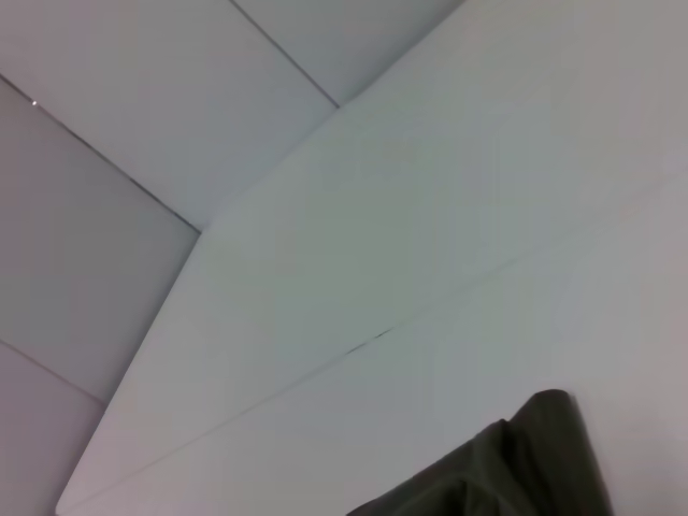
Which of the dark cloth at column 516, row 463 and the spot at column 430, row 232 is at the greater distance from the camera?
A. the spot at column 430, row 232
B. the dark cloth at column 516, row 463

A

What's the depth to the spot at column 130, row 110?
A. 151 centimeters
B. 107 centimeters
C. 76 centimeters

B

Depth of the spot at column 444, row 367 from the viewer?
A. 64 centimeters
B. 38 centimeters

B

